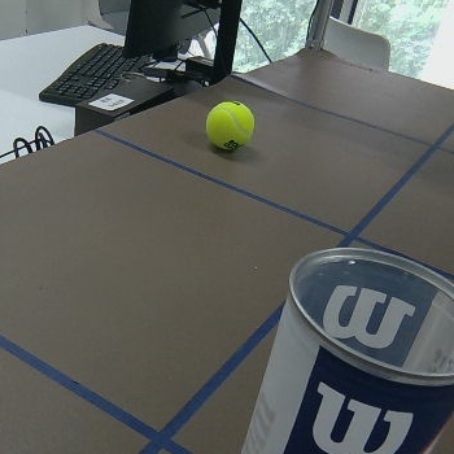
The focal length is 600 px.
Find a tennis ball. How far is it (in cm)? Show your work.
Location: (231, 123)
Edges: (230, 101), (230, 151)
Span in the image = 151 - 101 = 50 px
Real span ≈ 6.7 cm
Depth = focal length × real span / span in the image = 600 × 6.7 / 50 = 80.4 cm
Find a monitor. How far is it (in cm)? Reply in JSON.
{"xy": [179, 0], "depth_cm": 116.3}
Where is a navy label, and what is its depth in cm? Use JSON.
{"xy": [363, 426], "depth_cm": 22.0}
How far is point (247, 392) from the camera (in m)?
0.479
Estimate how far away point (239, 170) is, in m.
0.818
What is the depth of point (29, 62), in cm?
141.2
